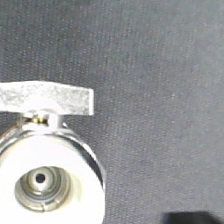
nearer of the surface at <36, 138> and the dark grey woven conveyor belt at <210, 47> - the surface at <36, 138>
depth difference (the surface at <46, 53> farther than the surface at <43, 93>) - 4.7 centimeters
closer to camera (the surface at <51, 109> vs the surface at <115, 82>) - the surface at <51, 109>
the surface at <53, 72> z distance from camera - 23.1 centimeters
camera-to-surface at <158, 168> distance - 25.2 centimeters
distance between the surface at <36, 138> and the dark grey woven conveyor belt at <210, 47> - 13.9 centimeters
